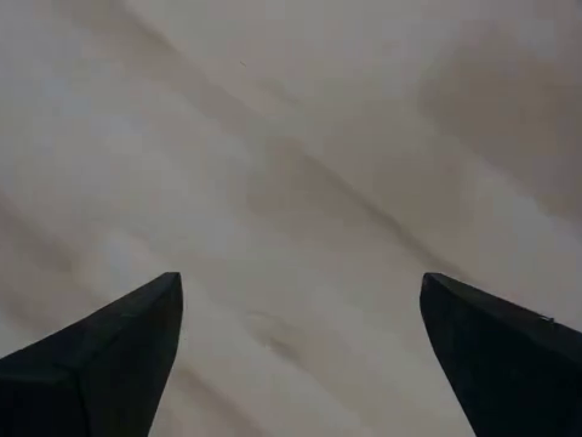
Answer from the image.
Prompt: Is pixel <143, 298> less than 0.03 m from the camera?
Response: nope

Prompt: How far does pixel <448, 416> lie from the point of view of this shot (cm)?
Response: 20.6 cm

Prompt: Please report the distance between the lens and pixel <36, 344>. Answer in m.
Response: 0.064 m

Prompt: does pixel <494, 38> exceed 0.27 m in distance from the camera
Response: nope

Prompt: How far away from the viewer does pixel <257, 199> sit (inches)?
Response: 7.9 in

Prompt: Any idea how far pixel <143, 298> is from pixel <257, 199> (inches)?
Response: 4.8 in

